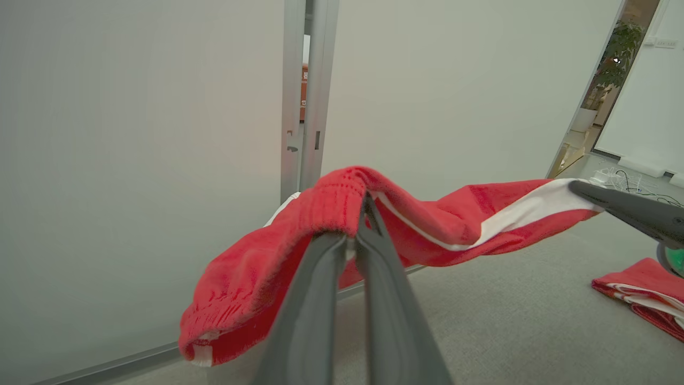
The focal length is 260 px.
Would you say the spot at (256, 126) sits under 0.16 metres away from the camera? no
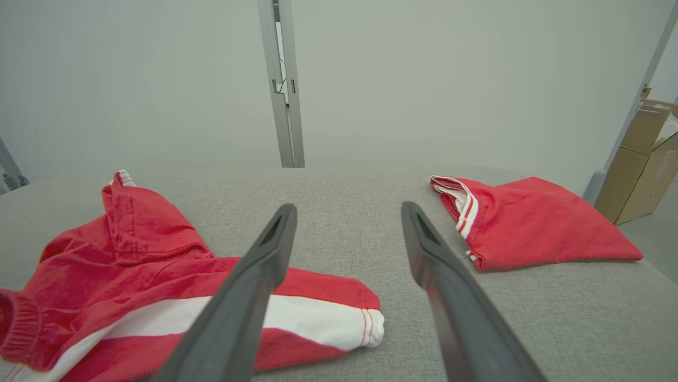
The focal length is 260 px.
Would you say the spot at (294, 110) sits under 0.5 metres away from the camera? no
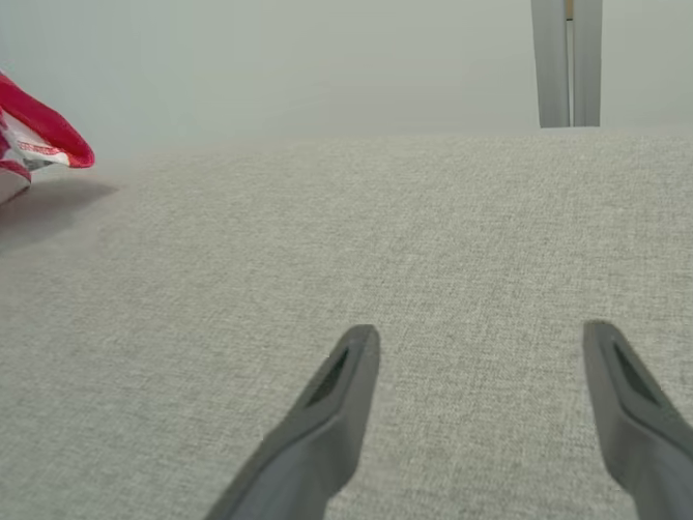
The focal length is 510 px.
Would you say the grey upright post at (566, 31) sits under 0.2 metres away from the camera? no
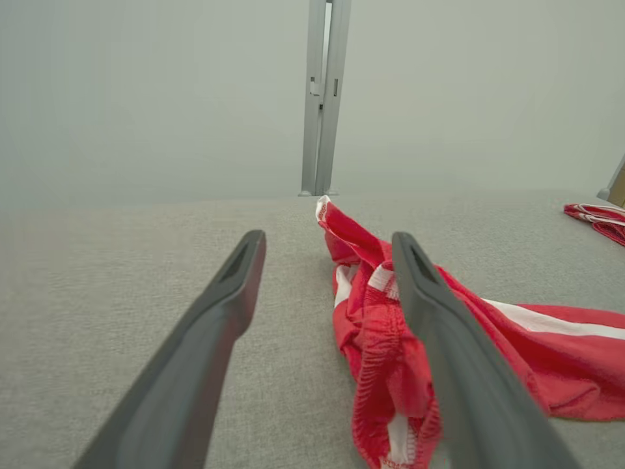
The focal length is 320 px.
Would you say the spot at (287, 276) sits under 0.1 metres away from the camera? no
